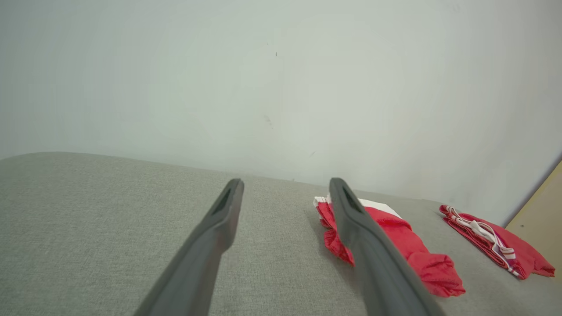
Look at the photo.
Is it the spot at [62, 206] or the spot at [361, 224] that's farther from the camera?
The spot at [62, 206]
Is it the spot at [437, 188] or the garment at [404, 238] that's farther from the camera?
The spot at [437, 188]
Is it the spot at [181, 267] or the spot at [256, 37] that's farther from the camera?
The spot at [256, 37]
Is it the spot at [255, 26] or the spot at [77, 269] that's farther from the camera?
The spot at [255, 26]
